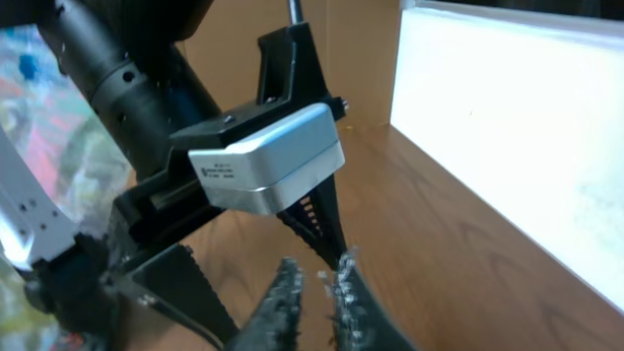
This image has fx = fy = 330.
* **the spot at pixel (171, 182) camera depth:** 15.5 centimetres
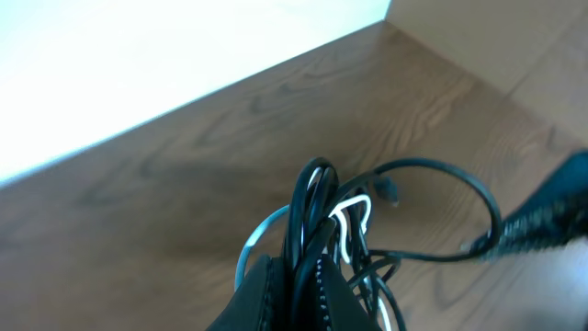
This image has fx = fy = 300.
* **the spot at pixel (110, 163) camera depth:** 50.0 centimetres
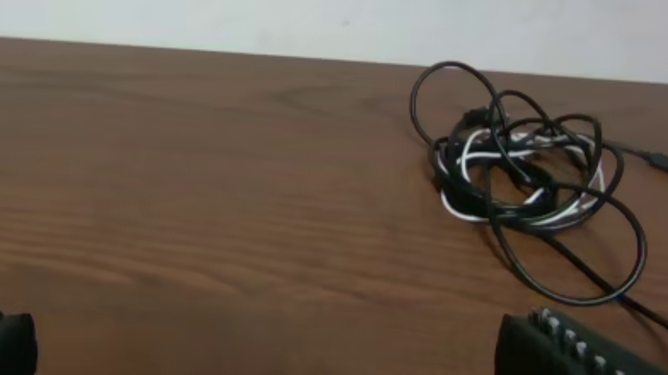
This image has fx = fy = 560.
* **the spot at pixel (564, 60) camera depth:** 61.7 centimetres
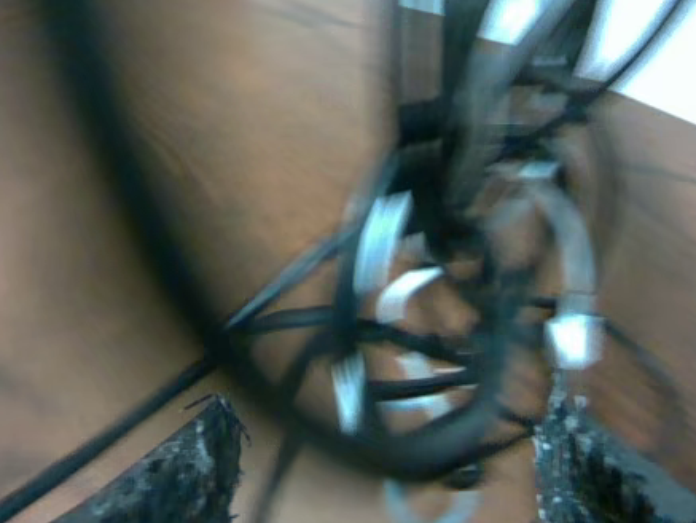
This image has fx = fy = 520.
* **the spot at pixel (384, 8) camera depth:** 62.3 centimetres
